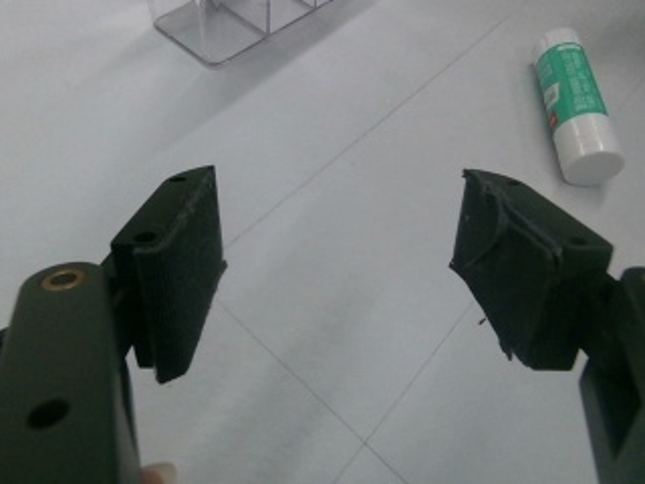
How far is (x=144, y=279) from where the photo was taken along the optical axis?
0.248 ft

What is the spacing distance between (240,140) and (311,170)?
0.129ft

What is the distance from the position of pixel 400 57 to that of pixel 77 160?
18.7cm

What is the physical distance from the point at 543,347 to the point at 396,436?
0.280 ft

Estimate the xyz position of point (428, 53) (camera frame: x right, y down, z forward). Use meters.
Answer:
(0.064, -0.115, 0.267)

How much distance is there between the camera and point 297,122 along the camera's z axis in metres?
0.227

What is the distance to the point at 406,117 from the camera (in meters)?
0.237

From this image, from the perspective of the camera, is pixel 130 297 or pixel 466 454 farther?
pixel 466 454

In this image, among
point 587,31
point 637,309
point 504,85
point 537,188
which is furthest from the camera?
point 587,31

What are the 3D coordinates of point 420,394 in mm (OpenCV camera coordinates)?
(36, 56, 162)

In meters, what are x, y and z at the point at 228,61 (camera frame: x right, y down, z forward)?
(-0.053, -0.103, 0.246)

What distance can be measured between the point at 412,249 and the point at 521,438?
0.083 metres

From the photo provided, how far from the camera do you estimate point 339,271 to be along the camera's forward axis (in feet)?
0.607

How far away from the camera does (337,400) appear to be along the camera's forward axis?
0.518 ft

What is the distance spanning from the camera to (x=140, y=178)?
0.199 metres

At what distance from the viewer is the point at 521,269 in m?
0.088

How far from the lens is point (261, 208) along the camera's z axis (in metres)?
0.197

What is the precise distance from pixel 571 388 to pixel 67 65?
0.942ft

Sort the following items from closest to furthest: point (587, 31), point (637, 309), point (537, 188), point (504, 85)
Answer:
point (637, 309) → point (537, 188) → point (504, 85) → point (587, 31)

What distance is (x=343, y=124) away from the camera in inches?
9.04

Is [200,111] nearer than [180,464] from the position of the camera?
No

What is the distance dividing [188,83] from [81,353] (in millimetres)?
207

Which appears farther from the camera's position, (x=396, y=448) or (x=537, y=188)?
(x=537, y=188)
